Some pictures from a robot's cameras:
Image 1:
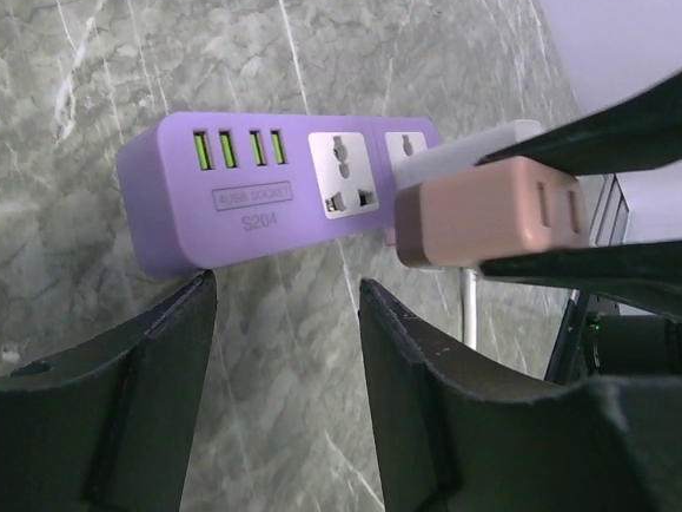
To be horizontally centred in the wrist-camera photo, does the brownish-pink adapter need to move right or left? Left.
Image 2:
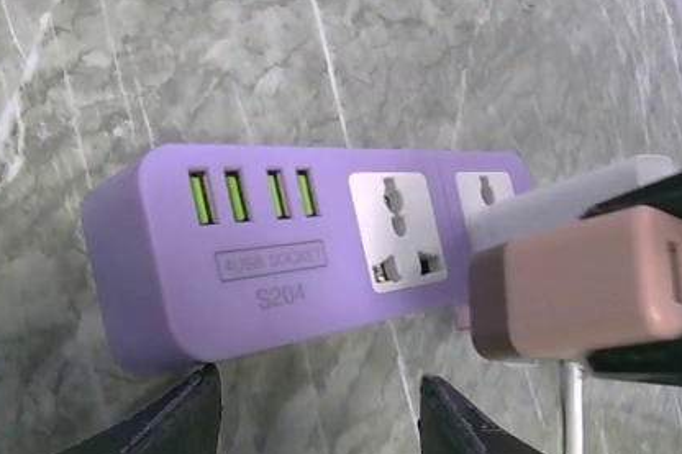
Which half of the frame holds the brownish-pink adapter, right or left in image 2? Right.
